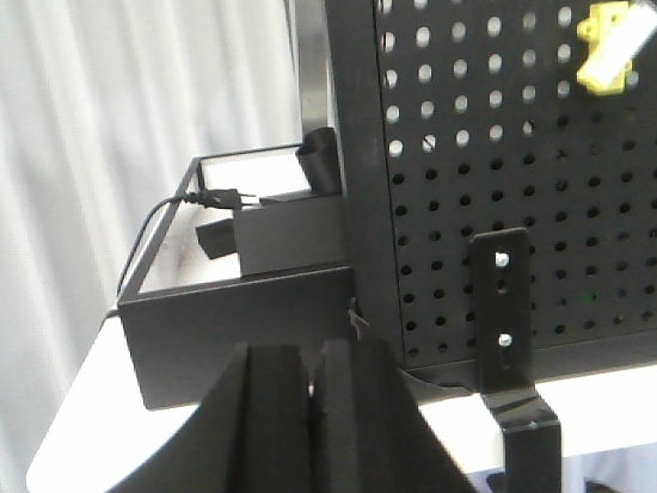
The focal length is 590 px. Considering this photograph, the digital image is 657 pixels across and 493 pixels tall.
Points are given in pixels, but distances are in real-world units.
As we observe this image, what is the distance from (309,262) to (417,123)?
0.11 meters

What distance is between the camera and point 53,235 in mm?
1014

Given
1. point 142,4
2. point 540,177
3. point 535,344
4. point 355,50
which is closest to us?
point 355,50

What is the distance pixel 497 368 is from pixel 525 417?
27 millimetres

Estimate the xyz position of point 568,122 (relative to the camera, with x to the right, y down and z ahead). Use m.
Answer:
(0.112, -0.058, 0.281)

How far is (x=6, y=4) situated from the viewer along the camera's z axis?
2.961ft

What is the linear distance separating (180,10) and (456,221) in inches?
31.66

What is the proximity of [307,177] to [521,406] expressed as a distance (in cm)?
38.7

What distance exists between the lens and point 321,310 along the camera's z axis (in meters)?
0.34

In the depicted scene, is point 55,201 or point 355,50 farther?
point 55,201

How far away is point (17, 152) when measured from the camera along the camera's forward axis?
0.95 meters

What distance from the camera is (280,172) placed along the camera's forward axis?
0.68m

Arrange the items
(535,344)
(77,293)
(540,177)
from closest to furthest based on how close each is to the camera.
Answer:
(540,177) → (535,344) → (77,293)

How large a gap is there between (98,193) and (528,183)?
86.7 cm

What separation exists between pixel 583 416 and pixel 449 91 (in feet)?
0.59

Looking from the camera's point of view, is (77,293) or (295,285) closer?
(295,285)

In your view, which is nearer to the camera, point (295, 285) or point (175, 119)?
point (295, 285)

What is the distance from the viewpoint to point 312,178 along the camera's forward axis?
24.84 inches

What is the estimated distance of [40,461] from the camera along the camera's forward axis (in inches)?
12.60

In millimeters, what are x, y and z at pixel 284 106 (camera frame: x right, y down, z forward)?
(-74, -239, 1002)

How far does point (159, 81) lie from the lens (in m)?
0.98

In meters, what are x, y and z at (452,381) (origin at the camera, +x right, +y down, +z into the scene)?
(0.066, 0.073, 0.323)

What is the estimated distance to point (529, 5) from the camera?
260 mm
